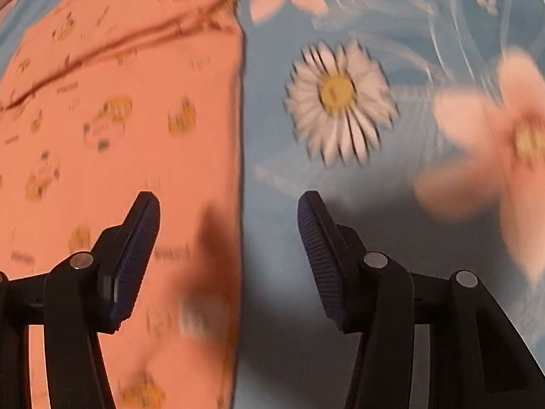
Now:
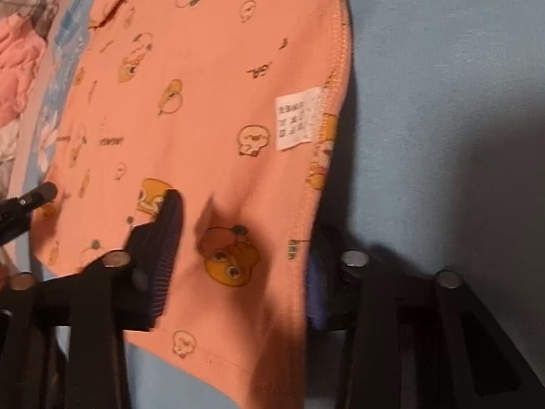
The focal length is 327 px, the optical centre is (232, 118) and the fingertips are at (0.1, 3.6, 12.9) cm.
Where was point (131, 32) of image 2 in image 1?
[38, 142]
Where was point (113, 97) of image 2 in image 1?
[20, 210]
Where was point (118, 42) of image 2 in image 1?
[24, 144]
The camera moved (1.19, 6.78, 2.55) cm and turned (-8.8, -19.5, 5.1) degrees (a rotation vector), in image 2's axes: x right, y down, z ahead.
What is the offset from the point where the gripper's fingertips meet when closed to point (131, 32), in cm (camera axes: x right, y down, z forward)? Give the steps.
Same point in image 1: (38, 142)
Lens distortion: too large to triangulate
Depth by eye: about 27.5 cm
Right of the camera: about -9.0 cm
Down from the camera: about -7.7 cm
From the fingertips = (right, down, depth) - fingertips = (-9.0, -7.7, 27.5) - (0.1, 3.6, 12.9) = (-9.1, -11.3, 14.6) cm
Between the fingers? no
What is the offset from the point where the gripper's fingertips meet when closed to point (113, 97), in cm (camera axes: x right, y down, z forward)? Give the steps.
Same point in image 1: (20, 210)
Lens distortion: too large to triangulate
Depth by eye: about 25.5 cm
Right of the camera: about -9.8 cm
Down from the camera: about -1.7 cm
From the fingertips = (right, down, depth) - fingertips = (-9.8, -1.7, 25.5) - (0.1, 3.6, 12.9) = (-9.9, -5.3, 12.6) cm
Between the fingers? no
